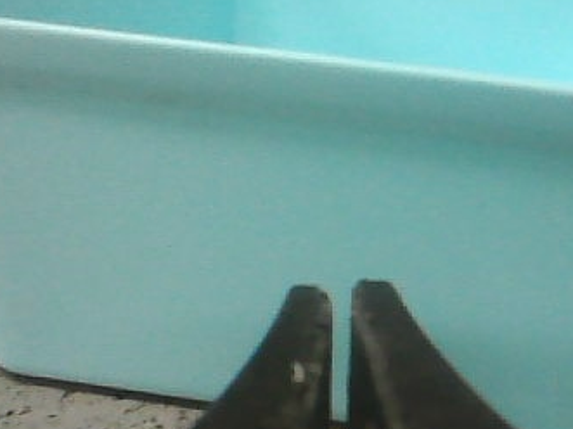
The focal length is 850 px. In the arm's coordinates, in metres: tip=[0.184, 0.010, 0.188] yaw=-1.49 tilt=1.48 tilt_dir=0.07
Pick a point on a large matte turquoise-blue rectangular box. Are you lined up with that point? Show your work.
Large matte turquoise-blue rectangular box: pixel (563, 118)
Going straight down, the gripper lands: below the image
Offset right in the image ≈ 0.046 m
Offset up in the image ≈ 0.071 m
Image right, in the arm's axes = (cos(yaw), sin(yaw)) = (cos(-1.49), sin(-1.49)) = (0.081, -0.997)
Image up, in the arm's axes = (-sin(yaw), cos(yaw)) = (0.997, 0.081)
Move = offset right × image right + offset up × image up = 0.046 × (0.081, -0.997) + 0.071 × (0.997, 0.081) = (0.075, -0.040) m
New position = tip + move = (0.184, 0.010) + (0.075, -0.040) = (0.259, -0.030) m
Distance to move = √(0.075² + (-0.040)²) = 0.085 m
Lined up (within 0.02 m)? 0.085 ≥ 0.02, so no
